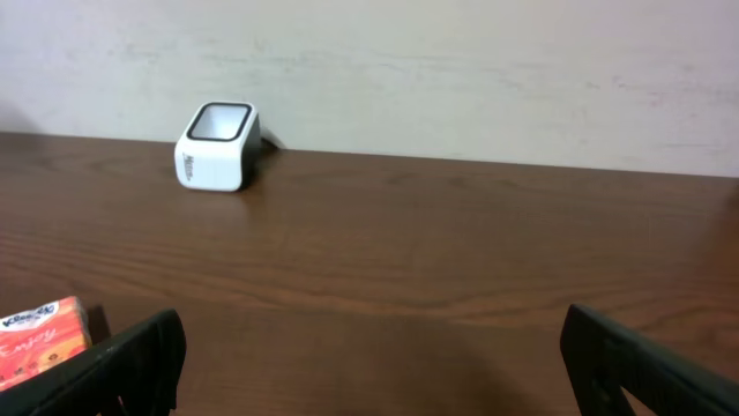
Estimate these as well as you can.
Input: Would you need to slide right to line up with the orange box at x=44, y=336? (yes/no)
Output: no
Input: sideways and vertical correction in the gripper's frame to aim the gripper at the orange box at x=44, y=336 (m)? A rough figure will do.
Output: left by 0.22m, down by 0.11m
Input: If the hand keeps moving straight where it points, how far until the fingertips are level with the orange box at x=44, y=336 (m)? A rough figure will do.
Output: 0.12m
